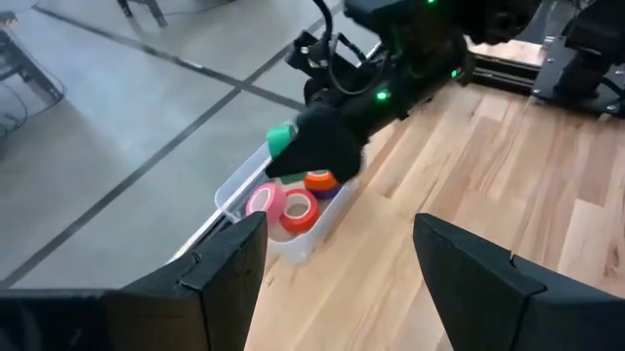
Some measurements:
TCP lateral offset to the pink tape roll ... Left by 7.9 cm
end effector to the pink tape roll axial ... 32.3 cm
